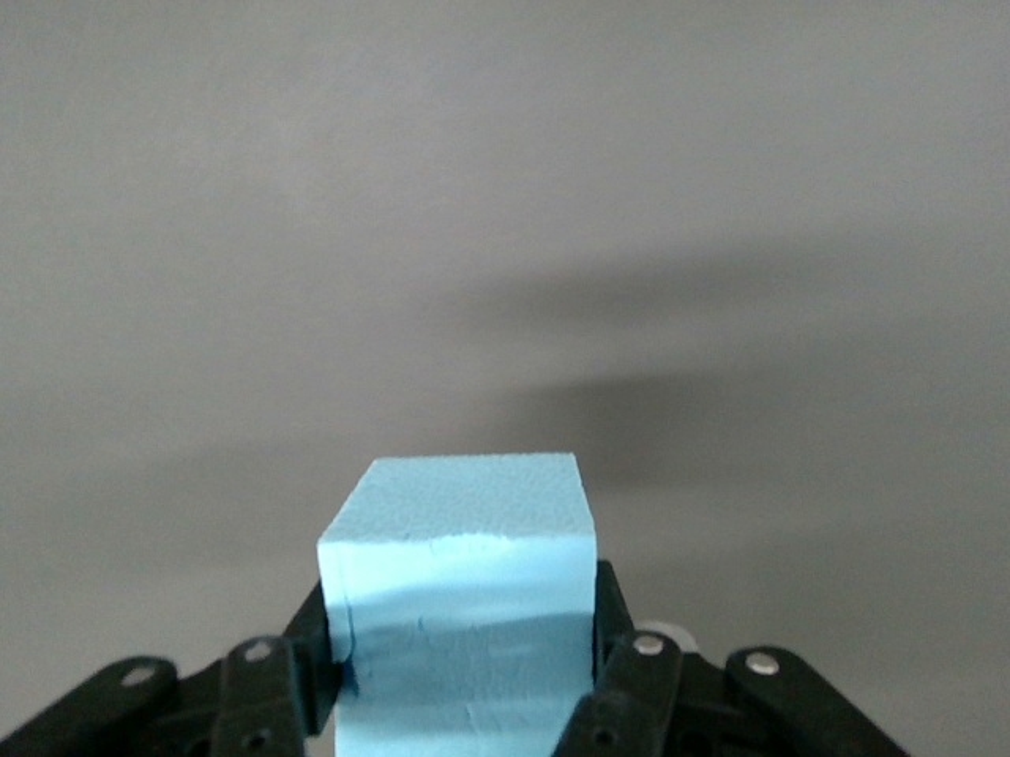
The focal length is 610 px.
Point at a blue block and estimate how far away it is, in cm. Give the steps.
Location: (458, 560)
Opposite edges: (327, 605), (592, 605)
Size in pixels = 592 - 327 = 265 px
Physical size: about 5.4 cm
Depth = focal length * physical size / size in pixels = 610 * 5.4 / 265 = 12.4 cm
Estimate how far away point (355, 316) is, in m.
0.330
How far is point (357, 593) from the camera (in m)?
0.121
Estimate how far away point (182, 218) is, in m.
0.313
